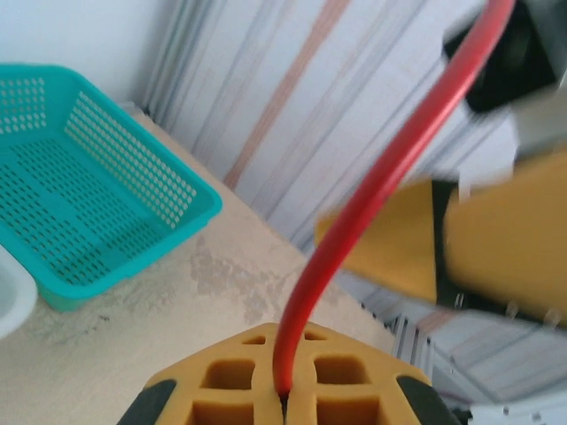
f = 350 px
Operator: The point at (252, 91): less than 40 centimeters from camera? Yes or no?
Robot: No.
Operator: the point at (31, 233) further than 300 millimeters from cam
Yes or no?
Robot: Yes.
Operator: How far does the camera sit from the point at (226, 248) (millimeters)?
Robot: Approx. 600 millimeters.
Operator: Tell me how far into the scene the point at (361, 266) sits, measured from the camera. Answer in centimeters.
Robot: Approx. 14.1 centimeters.
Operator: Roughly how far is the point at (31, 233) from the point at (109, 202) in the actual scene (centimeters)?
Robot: Approx. 11.8 centimeters.
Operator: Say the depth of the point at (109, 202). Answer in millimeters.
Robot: Approx. 530 millimeters.
